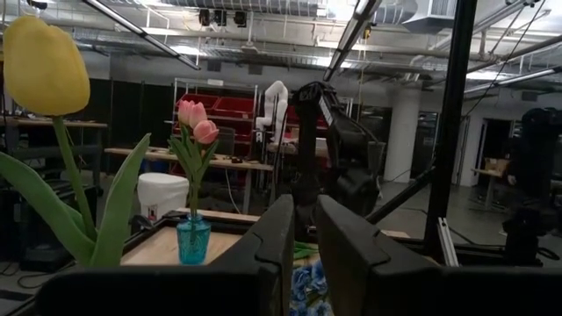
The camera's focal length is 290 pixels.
Project the fingertip-to-leaf seen at 119,223 vector onto the approach axis: how long is it? Answer in a sentence.
=> Moving straight along its axis, the tool tip reaches the level of the leaf seen at 119,223 after 3.9 inches.
How far does the leaf seen at 119,223 sit to either side of the jaws? Answer in a sentence.
=> The left/right displacement of the leaf seen at 119,223 relative to the tool tip is 5.6 inches left.
As viewed from the wrist camera, by how much is the leaf seen at 119,223 above or below the gripper's line? Answer in a sentence.
=> Aligning the fingers with the leaf seen at 119,223, as seen in the wrist camera, takes a vertical move of 2.8 inches down.
